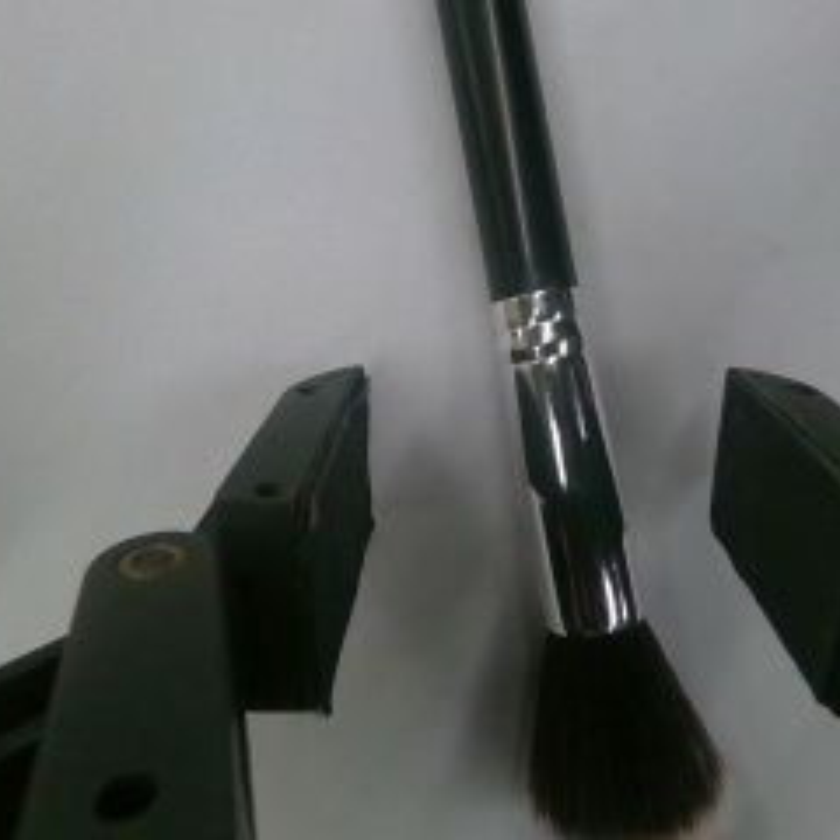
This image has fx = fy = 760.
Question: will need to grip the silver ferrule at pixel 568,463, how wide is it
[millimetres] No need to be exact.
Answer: 11 millimeters, roughly.

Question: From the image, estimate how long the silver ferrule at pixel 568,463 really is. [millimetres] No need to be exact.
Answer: Roughly 46 millimeters.

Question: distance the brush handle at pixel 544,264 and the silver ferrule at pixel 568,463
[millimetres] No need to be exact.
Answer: It comes to 27 millimeters.

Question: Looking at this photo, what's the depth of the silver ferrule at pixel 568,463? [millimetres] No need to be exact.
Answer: Around 101 millimeters.

